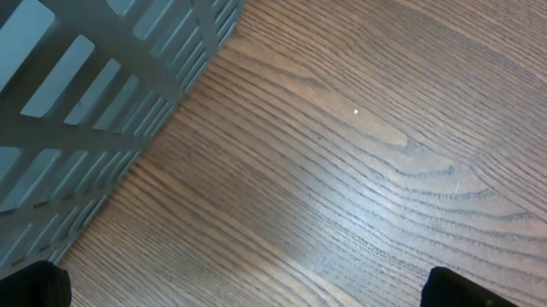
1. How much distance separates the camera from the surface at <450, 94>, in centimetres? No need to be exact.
29 centimetres
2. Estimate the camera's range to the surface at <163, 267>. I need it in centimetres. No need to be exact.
28 centimetres
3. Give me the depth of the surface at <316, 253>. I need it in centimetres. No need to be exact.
28 centimetres
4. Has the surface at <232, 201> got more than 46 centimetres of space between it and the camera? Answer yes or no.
No
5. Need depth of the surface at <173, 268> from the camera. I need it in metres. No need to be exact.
0.28 metres
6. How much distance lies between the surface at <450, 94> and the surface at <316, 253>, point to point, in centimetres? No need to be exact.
16 centimetres
